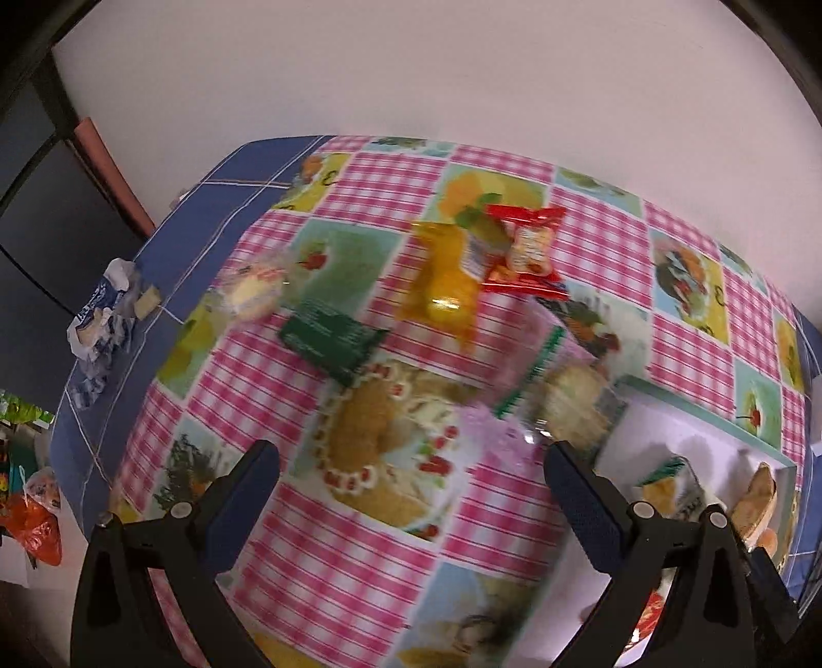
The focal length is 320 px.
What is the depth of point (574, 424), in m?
0.16
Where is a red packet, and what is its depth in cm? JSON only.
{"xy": [526, 270], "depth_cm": 23.0}
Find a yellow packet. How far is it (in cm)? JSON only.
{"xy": [441, 300], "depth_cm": 21.0}
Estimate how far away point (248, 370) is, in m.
0.25
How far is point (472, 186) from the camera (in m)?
0.31
